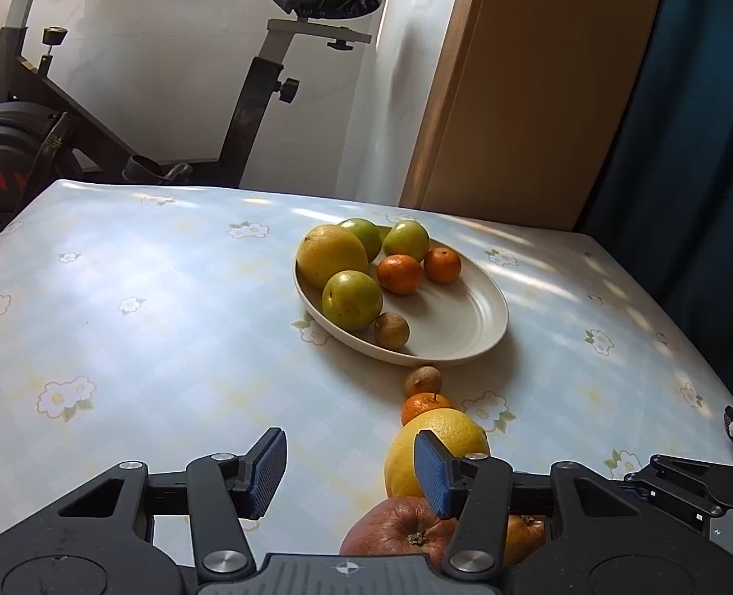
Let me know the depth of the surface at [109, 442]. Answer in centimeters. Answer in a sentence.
The surface at [109, 442] appears at a camera distance of 21.1cm.
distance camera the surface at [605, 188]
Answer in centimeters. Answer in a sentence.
The surface at [605, 188] lies at roughly 64.4cm from the camera.
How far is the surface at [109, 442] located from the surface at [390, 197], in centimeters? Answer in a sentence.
The surface at [109, 442] and the surface at [390, 197] sit about 64.8cm from each other.
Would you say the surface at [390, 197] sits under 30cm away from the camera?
Nope.
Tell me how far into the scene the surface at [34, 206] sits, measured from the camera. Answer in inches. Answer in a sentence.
Measured from the camera, the surface at [34, 206] is 16.0in away.
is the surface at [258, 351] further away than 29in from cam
Nope.
